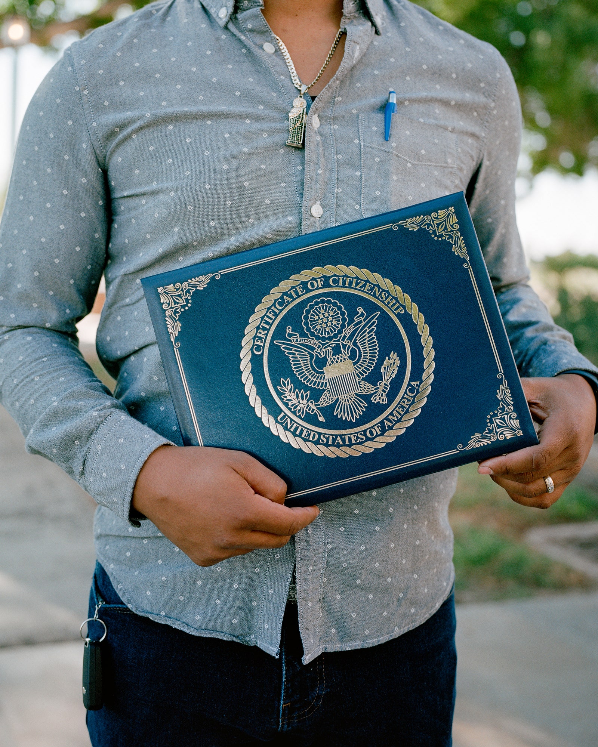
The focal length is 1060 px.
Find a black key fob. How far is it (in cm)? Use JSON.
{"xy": [92, 675], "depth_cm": 102.8}
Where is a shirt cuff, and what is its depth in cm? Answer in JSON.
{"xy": [119, 462], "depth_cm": 95.3}
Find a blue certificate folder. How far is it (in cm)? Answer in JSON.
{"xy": [345, 353], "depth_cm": 94.5}
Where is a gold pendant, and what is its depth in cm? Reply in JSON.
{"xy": [296, 122], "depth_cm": 102.5}
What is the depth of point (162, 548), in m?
1.029
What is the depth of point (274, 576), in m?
1.008
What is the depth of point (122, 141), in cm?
102.2
